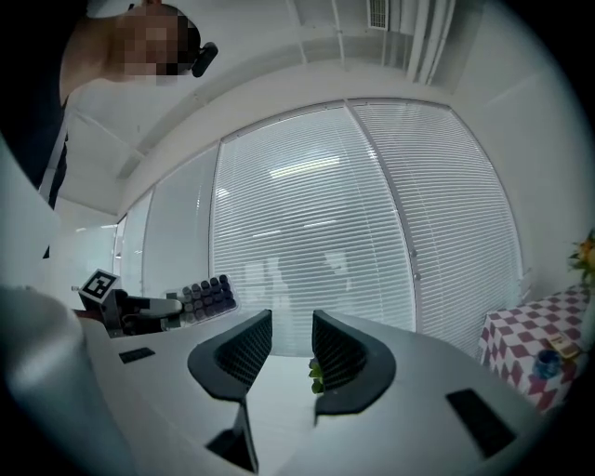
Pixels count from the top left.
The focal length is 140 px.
Question: What's the depth of the calculator at (206, 296) in this frame?
Answer: The calculator at (206, 296) sits about 0.233 m away.

Question: As seen in the photo, which lies farther from the camera: the surface at (363, 249) or the surface at (314, 144)?
Answer: I'd go with the surface at (314, 144).

Question: What distance is there between the calculator at (206, 296) and the surface at (389, 215)?
Answer: Around 0.750 m, point to point.

Question: Estimate the camera's range to the surface at (263, 221).
Answer: The depth is 0.738 m.

Question: Quick check: how far is the surface at (314, 144) from the surface at (240, 259)?
Answer: About 0.809 m.

Question: What's the camera's distance to the surface at (240, 259)?
Answer: Looks like 0.728 m.

Question: Which is the closer of the two, the surface at (206, 208) or the surface at (389, 215)?
Answer: The surface at (389, 215) is the nearer one.

Question: Less than 0.32 m from the camera: is that where the surface at (357, 121) is? Write 1 for yes and 0 for no.
Answer: 0

